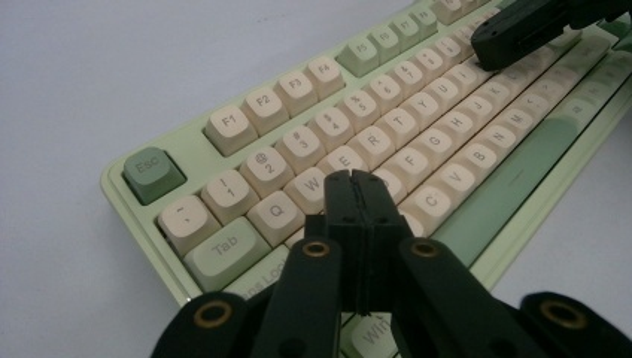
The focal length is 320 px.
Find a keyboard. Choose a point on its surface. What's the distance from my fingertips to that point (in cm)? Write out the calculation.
Where the fingertips would meet: at (343, 200), depth ≈ 11.4 cm
Keyboard: at (477, 140), depth ≈ 16.0 cm
Ahead = object depth - fingertip depth = 16.0 - 11.4 = 4.6 cm
Right of the fingertips ≈ 7.0 cm
Down from the fingertips ≈ -2.7 cm
Total distance = √(ahead² + right² + down²) = √(4.6² + 7.0² + (-2.7)²) = 8.8 cm
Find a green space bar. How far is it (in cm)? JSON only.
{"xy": [474, 223], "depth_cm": 13.4}
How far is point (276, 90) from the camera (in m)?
0.16
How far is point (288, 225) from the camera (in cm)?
12.6
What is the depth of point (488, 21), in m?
0.19
